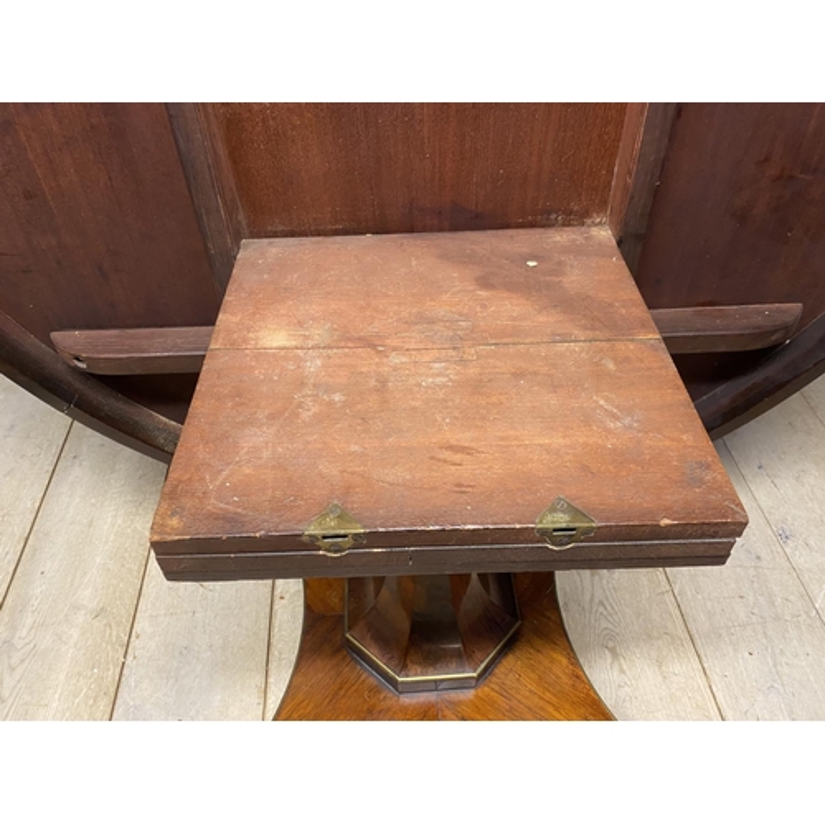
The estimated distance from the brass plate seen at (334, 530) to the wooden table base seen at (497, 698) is 44 cm.
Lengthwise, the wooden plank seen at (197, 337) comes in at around 86 cm.
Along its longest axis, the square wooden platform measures 45 cm.
